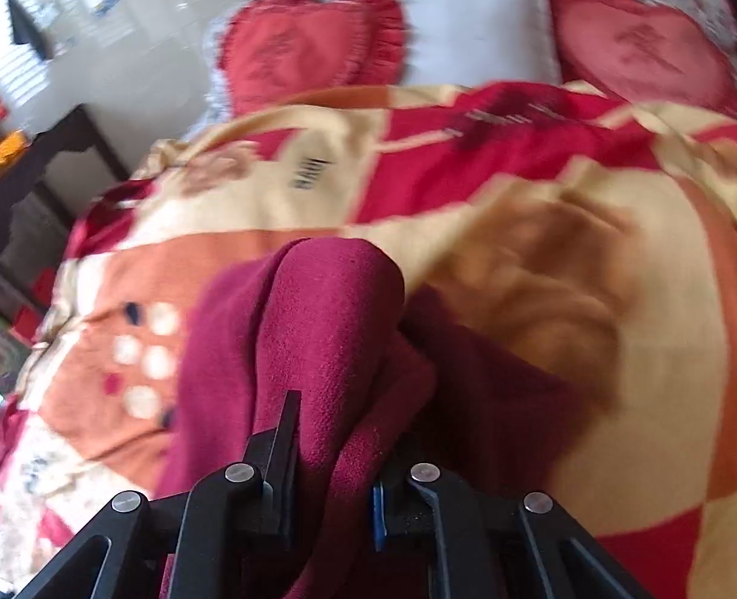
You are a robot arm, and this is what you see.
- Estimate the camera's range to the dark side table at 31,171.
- Maybe 37.7 inches.
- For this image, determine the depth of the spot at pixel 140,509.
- Roughly 2.3 inches from the viewpoint.
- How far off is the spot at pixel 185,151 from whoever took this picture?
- I'd say 19.1 inches.
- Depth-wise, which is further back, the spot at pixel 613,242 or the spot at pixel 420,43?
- The spot at pixel 420,43 is farther.
